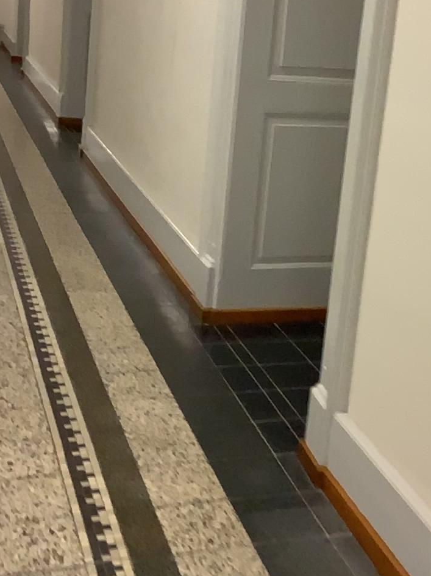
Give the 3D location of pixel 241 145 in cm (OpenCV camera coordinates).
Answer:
(9, -52, 352)

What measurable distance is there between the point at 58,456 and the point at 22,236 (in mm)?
2130

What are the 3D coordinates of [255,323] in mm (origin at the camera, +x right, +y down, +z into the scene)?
(155, 137, 3814)

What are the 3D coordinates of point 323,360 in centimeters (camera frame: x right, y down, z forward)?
(31, 20, 276)

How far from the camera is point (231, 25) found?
342 cm

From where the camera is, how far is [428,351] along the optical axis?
2.24 metres

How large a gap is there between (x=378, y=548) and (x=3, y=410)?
1208 mm

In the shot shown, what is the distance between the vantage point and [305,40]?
3.53m

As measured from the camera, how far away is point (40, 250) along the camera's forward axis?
178 inches

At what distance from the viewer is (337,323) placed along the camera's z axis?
266cm

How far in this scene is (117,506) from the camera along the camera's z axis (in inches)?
100

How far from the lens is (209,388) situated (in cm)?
325

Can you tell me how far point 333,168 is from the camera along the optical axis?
379cm

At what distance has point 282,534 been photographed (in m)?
2.50
